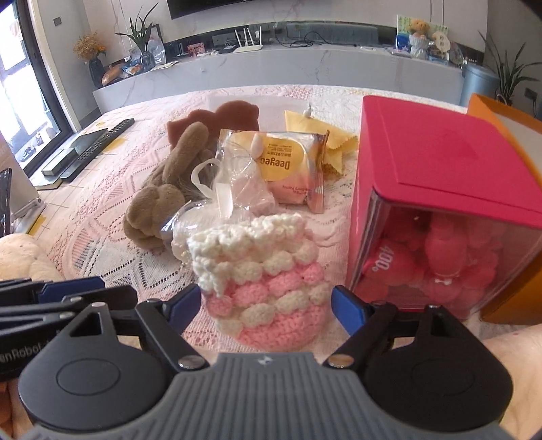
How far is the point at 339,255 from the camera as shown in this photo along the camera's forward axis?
212 millimetres

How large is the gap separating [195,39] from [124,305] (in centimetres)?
221.6

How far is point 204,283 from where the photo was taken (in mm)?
141

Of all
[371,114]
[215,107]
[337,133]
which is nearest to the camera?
[371,114]

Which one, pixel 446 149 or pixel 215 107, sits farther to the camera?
pixel 215 107

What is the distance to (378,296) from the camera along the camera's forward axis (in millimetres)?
155

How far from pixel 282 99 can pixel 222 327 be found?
0.288 metres

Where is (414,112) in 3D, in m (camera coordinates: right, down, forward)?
(0.104, -0.083, 0.143)

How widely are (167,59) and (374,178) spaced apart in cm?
236.4

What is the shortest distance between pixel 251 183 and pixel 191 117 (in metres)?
0.150

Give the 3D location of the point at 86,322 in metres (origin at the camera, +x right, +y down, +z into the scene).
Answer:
(-0.060, 0.031, 0.066)

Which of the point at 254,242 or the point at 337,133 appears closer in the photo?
the point at 254,242

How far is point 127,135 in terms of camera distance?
46.0 centimetres

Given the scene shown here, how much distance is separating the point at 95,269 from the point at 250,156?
0.207 metres

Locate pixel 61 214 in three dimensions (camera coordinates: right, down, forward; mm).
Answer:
(-337, -27, 315)

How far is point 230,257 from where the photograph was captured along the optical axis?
142 millimetres

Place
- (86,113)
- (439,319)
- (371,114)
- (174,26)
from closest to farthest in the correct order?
1. (439,319)
2. (371,114)
3. (174,26)
4. (86,113)

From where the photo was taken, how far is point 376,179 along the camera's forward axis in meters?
0.103

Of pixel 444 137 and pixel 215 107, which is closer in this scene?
pixel 444 137

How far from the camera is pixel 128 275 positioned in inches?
8.73

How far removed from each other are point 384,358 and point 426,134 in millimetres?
134

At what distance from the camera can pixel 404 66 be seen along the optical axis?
115.4 cm

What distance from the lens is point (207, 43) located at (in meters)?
1.597
